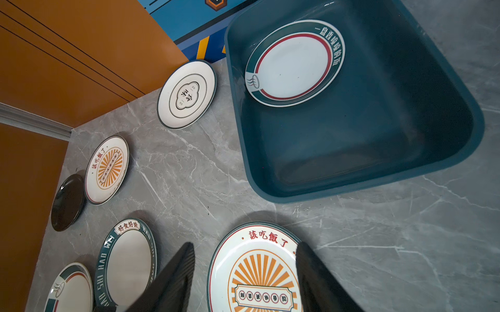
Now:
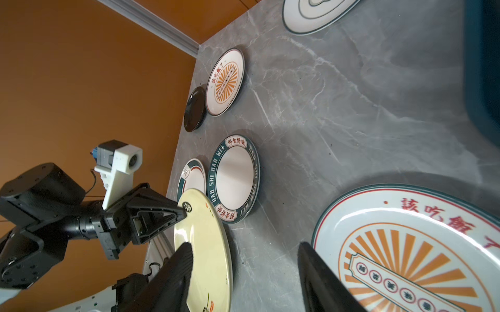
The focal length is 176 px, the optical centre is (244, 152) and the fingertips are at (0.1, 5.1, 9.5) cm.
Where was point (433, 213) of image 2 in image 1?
[263, 235]
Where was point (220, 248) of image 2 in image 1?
out of view
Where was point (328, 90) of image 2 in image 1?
[199, 167]
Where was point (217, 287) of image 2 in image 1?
out of view
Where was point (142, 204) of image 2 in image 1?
out of view
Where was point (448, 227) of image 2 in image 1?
[269, 241]
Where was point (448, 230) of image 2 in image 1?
[270, 243]
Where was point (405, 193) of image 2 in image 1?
[249, 228]
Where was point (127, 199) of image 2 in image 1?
out of view
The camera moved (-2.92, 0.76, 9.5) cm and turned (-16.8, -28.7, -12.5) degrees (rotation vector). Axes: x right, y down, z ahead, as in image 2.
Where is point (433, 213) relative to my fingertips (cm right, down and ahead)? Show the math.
In image 1: (263, 235)
Lens distortion: small
With the camera's turn undone = (263, 235) rotated by (16.8, 28.7, 12.5) degrees = (343, 198)
Disparity in x = 343 - 433 = -90 px
Pixels from centre = 343 - 244 = 99 px
Depth = (focal length * move right - pixels from centre * move ahead) / disparity = (176 * (-2.92) - 99 * 9.5) / (-90) = (-513.92 - 940.5) / (-90) = -1454.42 / (-90) = 16.2 cm
Right of the camera: about 17.5 cm
Down from the camera: about 5.2 cm
From the fingertips = (right, down, depth) - fingertips = (17.5, 5.2, 16.2) - (0.1, 5.1, 9.5) = (17.4, 0.1, 6.7) cm
Between the fingers? no
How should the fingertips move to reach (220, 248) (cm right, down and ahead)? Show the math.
In image 1: out of view, so can't triangulate
Depth by eye: about 18.5 cm
Right of the camera: about -2.5 cm
Down from the camera: about 9.4 cm
From the fingertips = (right, down, depth) - fingertips = (-2.5, 9.4, 18.5) - (0.1, 5.1, 9.5) = (-2.6, 4.3, 9.0) cm
Between the fingers? no
